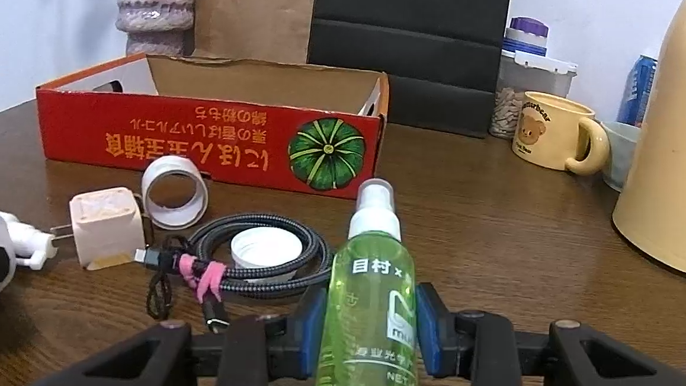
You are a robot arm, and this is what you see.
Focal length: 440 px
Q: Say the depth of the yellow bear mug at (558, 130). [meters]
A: 0.474 m or so.
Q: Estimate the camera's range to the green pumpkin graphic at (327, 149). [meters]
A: Somewhere near 0.327 m.
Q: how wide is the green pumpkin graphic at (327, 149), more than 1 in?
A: yep
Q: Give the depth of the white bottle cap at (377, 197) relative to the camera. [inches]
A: About 6.7 in.
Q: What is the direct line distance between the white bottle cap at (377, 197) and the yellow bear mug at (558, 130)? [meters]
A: Just about 0.379 m.
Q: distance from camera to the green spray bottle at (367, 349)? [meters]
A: Approximately 0.114 m.
